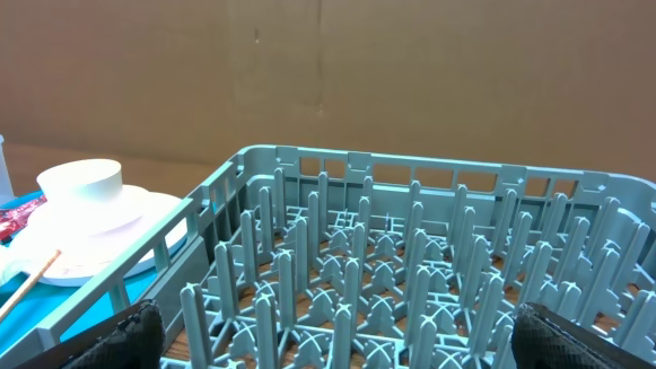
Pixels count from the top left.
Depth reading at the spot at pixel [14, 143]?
I'd say 77.8 cm.
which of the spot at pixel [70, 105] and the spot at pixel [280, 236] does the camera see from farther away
Farther: the spot at pixel [70, 105]
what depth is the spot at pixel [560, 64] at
I'd estimate 49.1 cm.
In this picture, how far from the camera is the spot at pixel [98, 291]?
Maybe 23.1 cm.
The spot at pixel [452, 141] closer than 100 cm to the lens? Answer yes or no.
Yes.
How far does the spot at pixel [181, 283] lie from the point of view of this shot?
Looks like 31.8 cm.
